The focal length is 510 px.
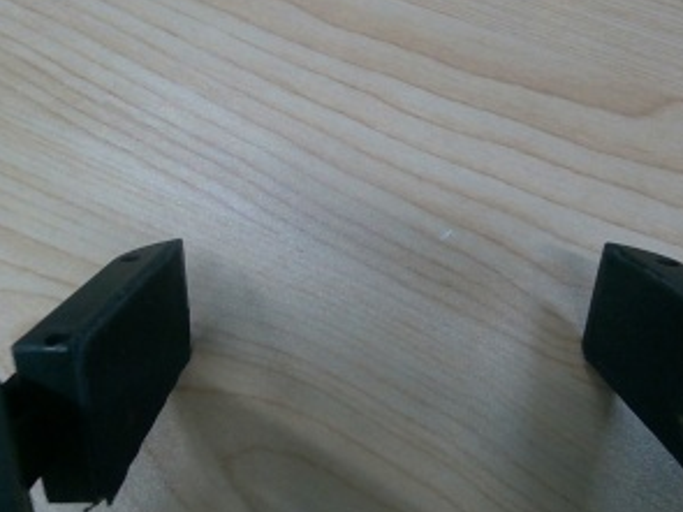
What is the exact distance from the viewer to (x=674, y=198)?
117 mm

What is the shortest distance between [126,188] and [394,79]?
7.4 cm

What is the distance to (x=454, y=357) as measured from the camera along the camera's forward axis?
10.0 cm

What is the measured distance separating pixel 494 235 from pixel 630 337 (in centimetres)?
4.0

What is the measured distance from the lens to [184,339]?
9.9cm

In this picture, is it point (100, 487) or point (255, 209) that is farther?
point (255, 209)

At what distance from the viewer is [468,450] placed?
9.2cm

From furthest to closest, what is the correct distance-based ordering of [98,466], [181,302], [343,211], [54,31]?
1. [54,31]
2. [343,211]
3. [181,302]
4. [98,466]

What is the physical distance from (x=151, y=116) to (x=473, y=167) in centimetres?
8.3

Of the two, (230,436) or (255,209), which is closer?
(230,436)

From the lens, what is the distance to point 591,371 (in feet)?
0.325

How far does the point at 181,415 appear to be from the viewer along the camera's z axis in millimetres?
95

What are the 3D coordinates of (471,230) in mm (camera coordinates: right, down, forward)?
(29, -6, 113)

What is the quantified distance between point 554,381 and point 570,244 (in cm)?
3.2

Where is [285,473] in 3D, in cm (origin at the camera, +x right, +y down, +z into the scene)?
(-1.0, 3.9, 9.1)

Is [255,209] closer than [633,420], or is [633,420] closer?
[633,420]

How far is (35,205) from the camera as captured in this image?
0.382 feet

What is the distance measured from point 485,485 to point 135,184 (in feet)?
0.324

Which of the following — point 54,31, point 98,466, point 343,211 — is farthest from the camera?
point 54,31

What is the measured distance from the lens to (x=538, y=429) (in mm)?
94

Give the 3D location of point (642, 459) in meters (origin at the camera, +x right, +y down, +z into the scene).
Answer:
(0.055, 0.037, 0.092)

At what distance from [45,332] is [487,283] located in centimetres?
8.2

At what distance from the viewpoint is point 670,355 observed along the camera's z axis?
2.79 inches
